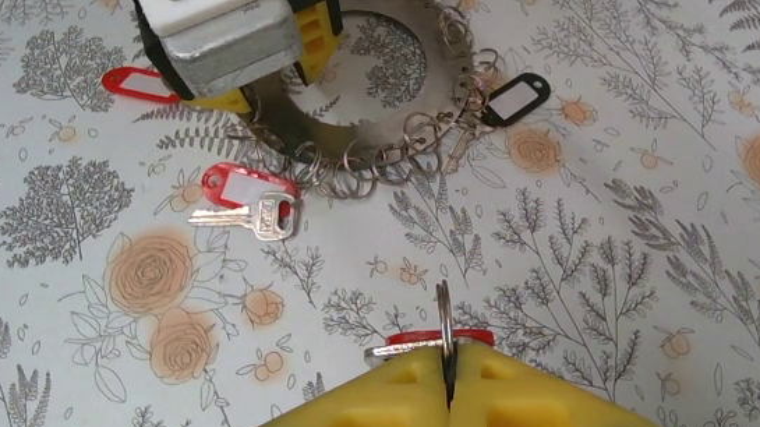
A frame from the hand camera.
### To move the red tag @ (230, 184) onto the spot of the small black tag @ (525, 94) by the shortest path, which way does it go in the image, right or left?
right

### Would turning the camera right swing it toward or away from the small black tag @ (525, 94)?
toward

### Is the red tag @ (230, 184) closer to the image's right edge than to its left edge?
no

